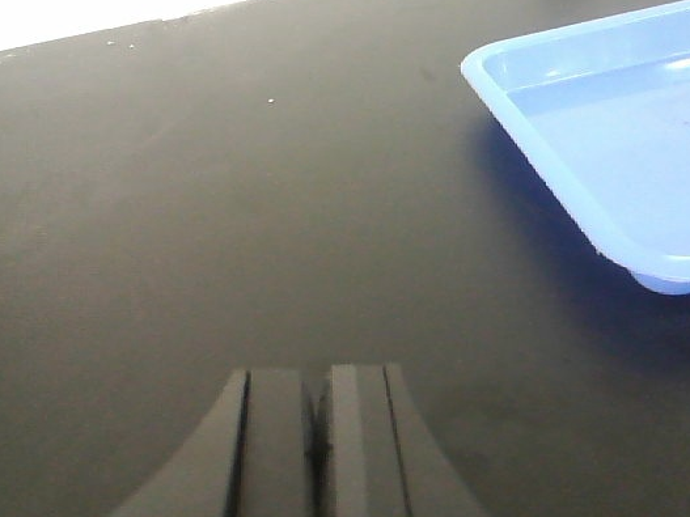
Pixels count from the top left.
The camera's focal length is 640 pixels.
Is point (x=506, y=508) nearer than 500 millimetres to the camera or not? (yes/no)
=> yes
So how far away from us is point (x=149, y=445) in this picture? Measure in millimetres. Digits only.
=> 264
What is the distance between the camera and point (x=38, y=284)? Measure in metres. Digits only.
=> 0.366
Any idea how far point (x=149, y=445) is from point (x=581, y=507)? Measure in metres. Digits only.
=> 0.164
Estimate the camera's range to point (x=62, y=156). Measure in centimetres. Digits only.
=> 49.5
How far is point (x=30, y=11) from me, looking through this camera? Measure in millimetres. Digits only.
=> 729
